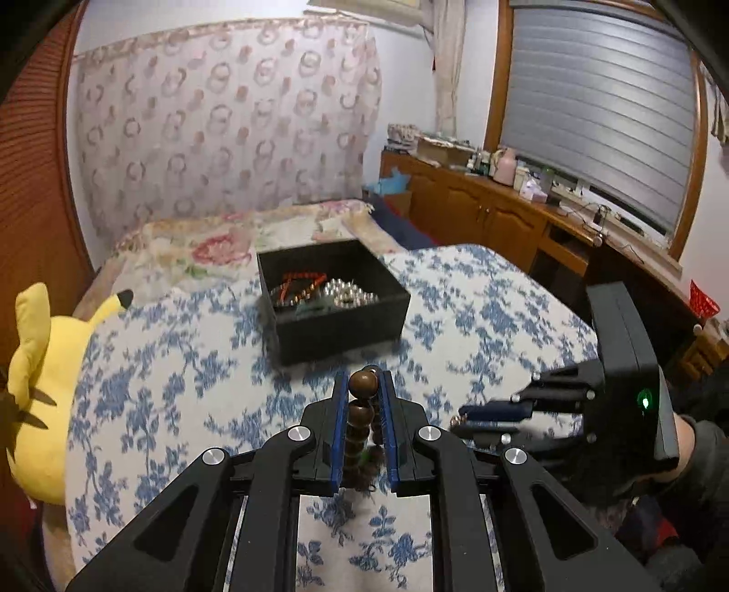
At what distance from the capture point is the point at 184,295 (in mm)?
315

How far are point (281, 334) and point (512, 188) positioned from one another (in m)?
1.715

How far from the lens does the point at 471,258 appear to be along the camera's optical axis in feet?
1.531

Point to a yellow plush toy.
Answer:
(41, 378)

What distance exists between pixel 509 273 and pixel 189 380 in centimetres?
49.1

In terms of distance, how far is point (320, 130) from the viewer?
1.758 m

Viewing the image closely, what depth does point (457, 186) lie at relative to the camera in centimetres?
154.5

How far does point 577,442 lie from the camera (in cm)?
12.3

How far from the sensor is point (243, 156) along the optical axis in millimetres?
1626

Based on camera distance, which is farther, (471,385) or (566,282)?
(566,282)

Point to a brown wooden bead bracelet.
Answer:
[359, 415]

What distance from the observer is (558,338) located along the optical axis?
12.54 inches

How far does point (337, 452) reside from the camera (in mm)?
75

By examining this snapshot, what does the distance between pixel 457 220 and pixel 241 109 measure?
1.638 meters

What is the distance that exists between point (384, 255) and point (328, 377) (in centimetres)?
24.4

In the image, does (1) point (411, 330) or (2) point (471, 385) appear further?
(1) point (411, 330)

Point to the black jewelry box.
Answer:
[332,296]

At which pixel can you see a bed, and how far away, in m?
[218, 241], 1.051 m

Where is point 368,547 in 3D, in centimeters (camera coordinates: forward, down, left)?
(13.6, 15.7, -0.3)

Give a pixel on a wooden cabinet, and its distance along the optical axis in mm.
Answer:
[501,213], 1327 mm

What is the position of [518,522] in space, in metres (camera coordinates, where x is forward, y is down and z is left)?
(0.043, 0.049, -0.036)

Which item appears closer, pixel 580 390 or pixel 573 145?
pixel 580 390
